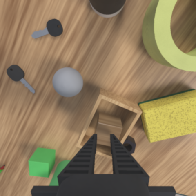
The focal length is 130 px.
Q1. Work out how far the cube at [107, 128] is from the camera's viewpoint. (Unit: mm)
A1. about 190mm

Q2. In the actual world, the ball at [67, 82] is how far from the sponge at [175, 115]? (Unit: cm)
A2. about 16cm

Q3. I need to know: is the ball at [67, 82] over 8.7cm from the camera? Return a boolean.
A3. true

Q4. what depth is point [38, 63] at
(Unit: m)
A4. about 0.20m

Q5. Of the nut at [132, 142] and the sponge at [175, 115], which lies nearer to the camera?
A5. the sponge

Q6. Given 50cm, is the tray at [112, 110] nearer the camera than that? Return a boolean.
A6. true

